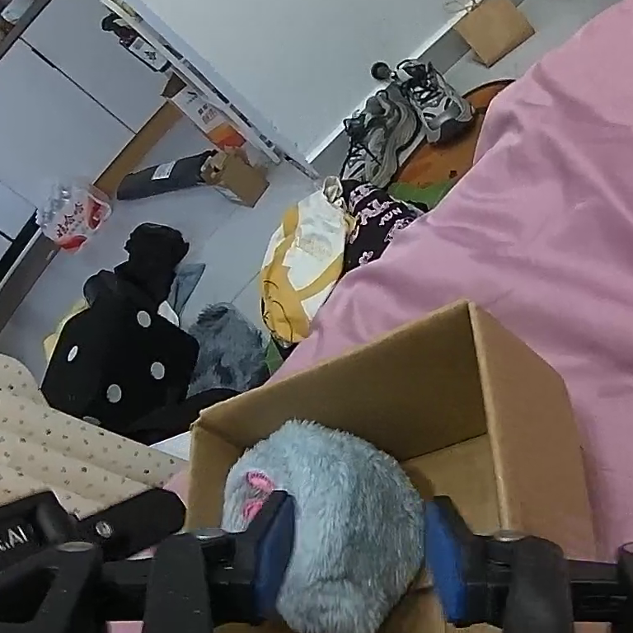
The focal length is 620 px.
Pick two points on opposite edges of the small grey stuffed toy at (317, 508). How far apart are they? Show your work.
Physical size ~ 9.5 cm
Edge pixels: (268, 436), (389, 613)
Size in pixels = sqrt((389 - 268)**2 + (613 - 436)**2) = 214 px
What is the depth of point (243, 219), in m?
1.481
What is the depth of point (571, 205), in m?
0.325
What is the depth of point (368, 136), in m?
1.178
